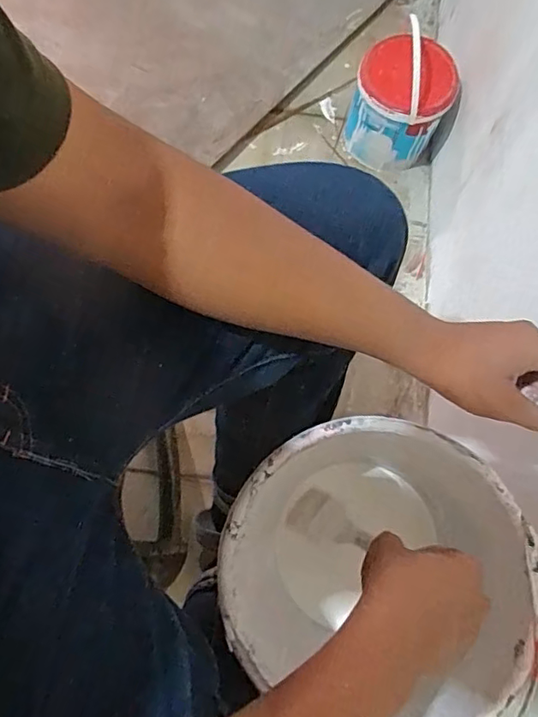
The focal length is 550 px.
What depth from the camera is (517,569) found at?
0.585 meters

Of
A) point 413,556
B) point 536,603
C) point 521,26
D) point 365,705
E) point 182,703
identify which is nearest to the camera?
point 365,705

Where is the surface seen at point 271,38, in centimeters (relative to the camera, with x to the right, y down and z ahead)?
(0.3, -70.6, 117.3)

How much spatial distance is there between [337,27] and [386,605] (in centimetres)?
121.1

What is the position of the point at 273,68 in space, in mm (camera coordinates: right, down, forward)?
(8, -622, 1141)

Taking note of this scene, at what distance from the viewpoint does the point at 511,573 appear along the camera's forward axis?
0.590 meters

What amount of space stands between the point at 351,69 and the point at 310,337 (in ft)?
3.165

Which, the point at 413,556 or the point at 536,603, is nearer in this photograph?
the point at 413,556

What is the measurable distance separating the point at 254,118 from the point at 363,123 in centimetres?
22.8

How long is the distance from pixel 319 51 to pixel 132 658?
1.196 metres

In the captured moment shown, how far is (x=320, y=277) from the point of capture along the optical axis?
1.320ft

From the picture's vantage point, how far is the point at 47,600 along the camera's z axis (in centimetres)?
36.8

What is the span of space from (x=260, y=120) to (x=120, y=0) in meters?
0.497

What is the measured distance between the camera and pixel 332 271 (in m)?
0.405

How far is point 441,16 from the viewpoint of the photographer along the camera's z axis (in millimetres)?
1189

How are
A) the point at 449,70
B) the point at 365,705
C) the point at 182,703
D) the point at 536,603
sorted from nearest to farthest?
the point at 365,705 < the point at 182,703 < the point at 536,603 < the point at 449,70

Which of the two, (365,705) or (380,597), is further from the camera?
(380,597)

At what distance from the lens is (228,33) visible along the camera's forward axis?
3.884 feet

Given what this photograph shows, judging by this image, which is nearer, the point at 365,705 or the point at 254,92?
the point at 365,705

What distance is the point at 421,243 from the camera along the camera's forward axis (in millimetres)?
1116

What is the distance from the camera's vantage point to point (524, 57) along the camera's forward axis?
3.483ft

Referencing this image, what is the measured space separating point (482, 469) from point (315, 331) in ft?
0.718

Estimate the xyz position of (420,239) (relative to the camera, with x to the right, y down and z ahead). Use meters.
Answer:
(0.305, -0.246, 1.113)
